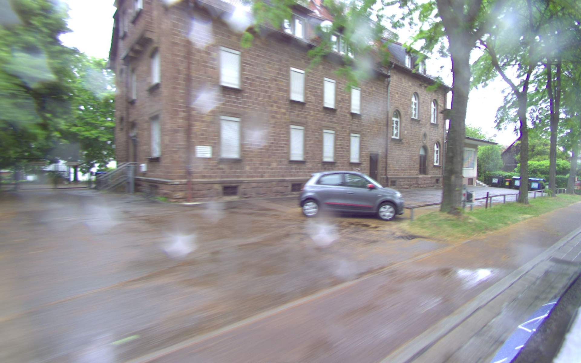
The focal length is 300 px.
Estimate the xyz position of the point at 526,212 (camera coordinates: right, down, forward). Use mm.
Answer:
(9771, 1364, 12242)

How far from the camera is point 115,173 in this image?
1618 cm

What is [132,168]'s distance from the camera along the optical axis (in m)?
16.7

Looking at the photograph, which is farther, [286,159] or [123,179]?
[123,179]

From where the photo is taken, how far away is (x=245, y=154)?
14.9 meters

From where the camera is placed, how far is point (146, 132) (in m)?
15.3

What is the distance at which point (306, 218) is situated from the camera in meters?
9.75

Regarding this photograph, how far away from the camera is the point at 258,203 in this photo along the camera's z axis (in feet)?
42.9

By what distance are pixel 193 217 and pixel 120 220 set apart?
1.94 m

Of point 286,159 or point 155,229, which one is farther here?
point 286,159

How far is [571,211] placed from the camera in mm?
13576

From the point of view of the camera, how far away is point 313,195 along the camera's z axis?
10.1 m

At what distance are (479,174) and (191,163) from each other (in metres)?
37.8

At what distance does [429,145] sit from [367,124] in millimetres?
9783

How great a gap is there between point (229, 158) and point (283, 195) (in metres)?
3.76

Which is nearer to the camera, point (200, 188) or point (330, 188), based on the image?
point (330, 188)

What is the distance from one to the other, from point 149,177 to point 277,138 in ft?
22.1

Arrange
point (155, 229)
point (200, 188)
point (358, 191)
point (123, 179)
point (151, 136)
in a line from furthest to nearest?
point (123, 179), point (151, 136), point (200, 188), point (358, 191), point (155, 229)

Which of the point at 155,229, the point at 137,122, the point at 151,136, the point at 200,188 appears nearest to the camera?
the point at 155,229

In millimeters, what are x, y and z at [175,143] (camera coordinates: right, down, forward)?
(-4693, -1400, 12664)

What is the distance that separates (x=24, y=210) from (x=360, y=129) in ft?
59.4

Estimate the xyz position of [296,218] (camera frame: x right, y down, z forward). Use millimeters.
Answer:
(322, 1237, 9482)

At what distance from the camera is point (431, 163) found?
28056 mm
